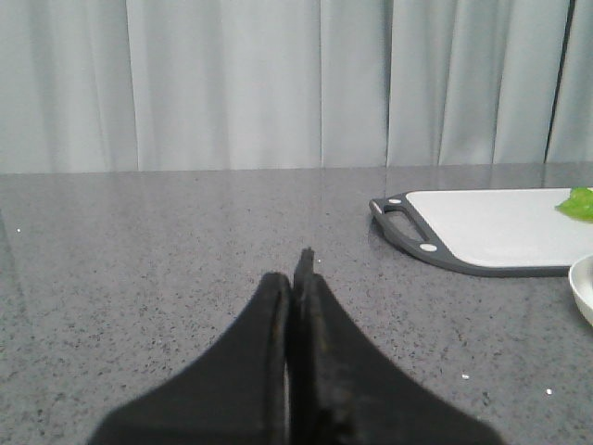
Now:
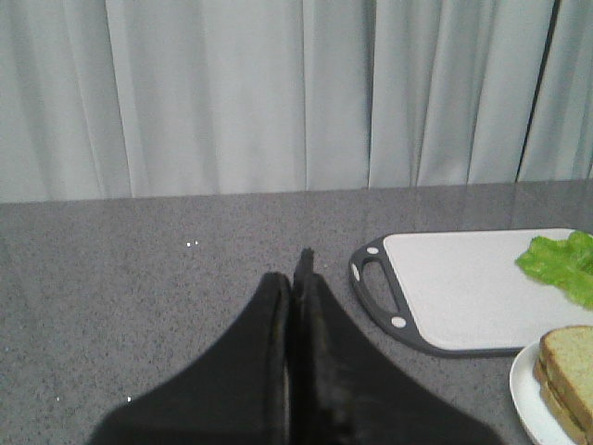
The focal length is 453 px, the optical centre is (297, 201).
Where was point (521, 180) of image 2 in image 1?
[550, 160]
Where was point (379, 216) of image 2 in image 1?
[400, 184]
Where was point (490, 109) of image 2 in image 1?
[513, 81]
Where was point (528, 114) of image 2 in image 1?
[553, 87]
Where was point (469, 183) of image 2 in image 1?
[494, 162]
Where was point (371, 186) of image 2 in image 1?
[389, 165]
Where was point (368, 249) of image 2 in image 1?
[390, 200]
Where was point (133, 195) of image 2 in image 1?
[141, 171]
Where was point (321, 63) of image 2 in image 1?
[337, 30]
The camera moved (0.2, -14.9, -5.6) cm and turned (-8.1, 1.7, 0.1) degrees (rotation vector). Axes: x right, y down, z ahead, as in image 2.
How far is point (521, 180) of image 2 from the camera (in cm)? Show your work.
Same point in image 1: (550, 160)
Lens distortion: small
Corrected for the turn = (550, 160) rotated by (8.1, -1.7, -0.1) degrees = (538, 95)
Shift in y = 95 - 180 = -85 px
Pixels from centre = 95 - 201 = -106 px
Depth = (focal length · move down - pixels from centre · move ahead) / shift = (453 · (-14.9) - (-106) · (-5.6)) / (-85) = (-6749.7 - 593.6) / (-85) = -7343.3 / (-85) = 86.4 cm
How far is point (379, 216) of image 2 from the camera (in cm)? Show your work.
Same point in image 1: (400, 184)
Lens distortion: small
Corrected for the turn = (400, 184) rotated by (8.1, -1.7, -0.1) degrees = (387, 119)
Shift in y = 119 - 216 = -97 px
Pixels from centre = 119 - 201 = -82 px
Depth = (focal length · move down - pixels from centre · move ahead) / shift = (453 · (-14.9) - (-82) · (-5.6)) / (-97) = (-6749.7 - 459.2) / (-97) = -7208.9 / (-97) = 74.3 cm
